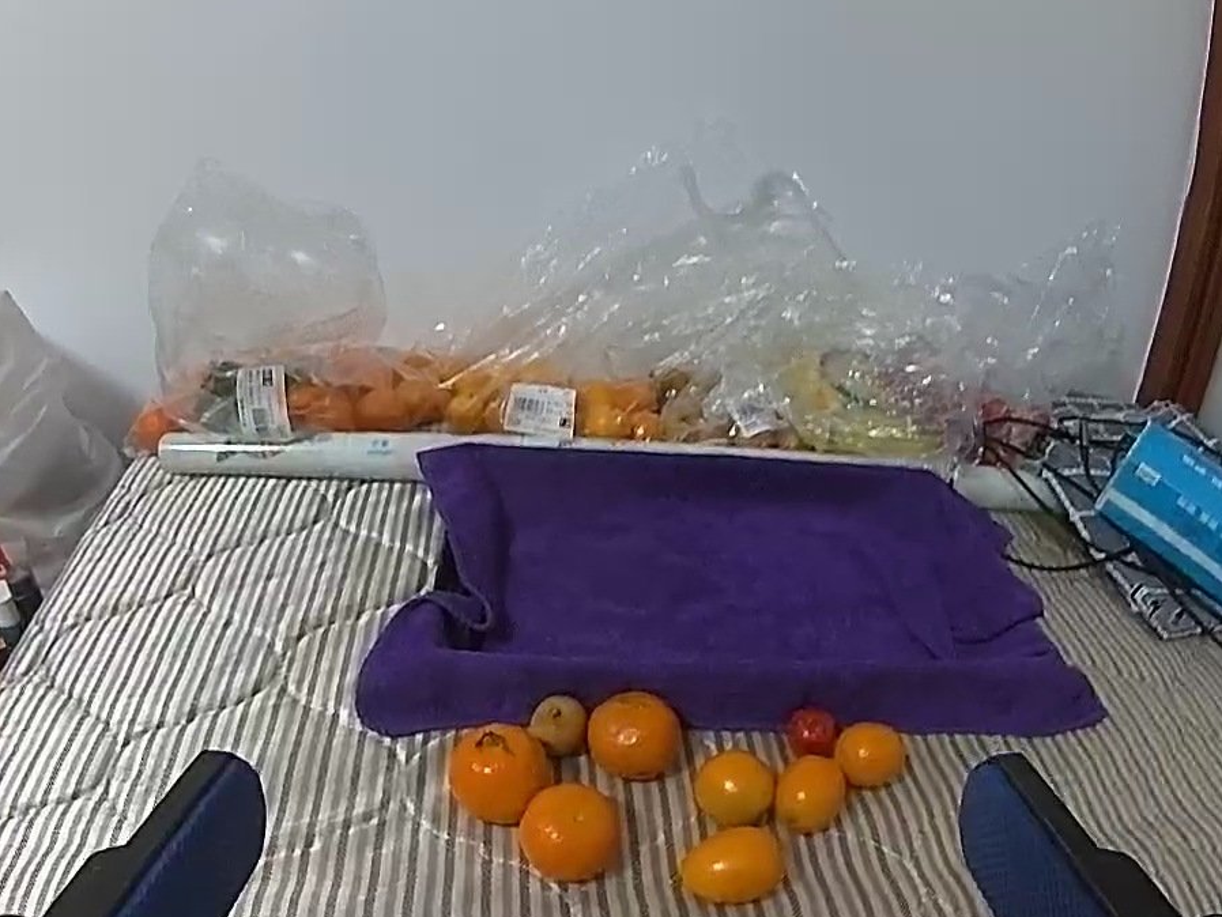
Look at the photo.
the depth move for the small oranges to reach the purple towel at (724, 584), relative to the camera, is farther
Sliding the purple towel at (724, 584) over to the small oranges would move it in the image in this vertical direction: down.
